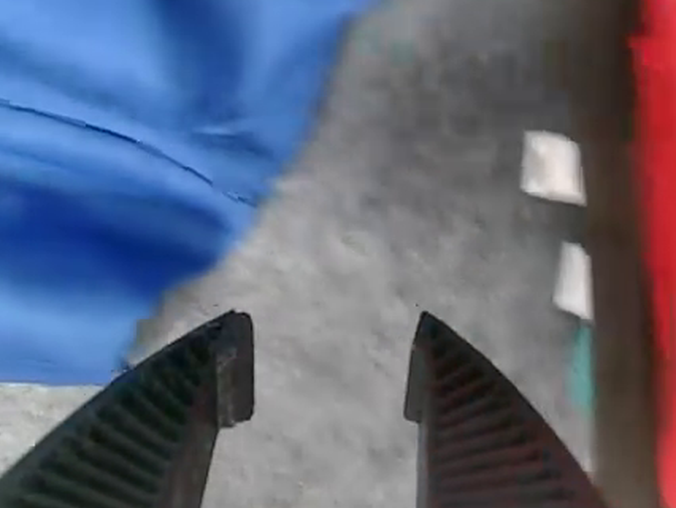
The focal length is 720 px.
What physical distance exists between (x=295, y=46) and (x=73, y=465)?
0.305 feet

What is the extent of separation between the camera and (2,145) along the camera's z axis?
0.149 m

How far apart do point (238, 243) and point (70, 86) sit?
0.050m

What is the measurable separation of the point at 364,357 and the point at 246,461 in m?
0.042

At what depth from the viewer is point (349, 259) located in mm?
168

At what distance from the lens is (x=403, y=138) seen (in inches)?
6.20

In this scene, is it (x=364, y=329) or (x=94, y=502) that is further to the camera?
(x=364, y=329)

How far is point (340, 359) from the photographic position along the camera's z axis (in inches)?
7.01

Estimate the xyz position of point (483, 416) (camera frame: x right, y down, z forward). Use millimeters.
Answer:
(20, 23, 104)

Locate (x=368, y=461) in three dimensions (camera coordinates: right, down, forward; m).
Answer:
(0.008, 0.053, 0.191)

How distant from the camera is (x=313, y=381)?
0.590 ft

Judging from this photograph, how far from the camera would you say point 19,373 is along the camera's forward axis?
6.59 inches

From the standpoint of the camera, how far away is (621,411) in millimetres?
143

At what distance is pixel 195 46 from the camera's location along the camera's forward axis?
144 millimetres

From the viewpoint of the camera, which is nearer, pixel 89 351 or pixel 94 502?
pixel 94 502

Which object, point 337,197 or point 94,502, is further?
point 337,197

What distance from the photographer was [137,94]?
14.7cm

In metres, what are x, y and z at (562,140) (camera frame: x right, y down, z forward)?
(0.048, -0.025, 0.159)

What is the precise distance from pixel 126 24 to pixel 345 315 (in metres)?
0.082

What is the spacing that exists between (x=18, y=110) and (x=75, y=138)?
0.042 feet

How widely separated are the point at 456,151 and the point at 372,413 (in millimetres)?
70
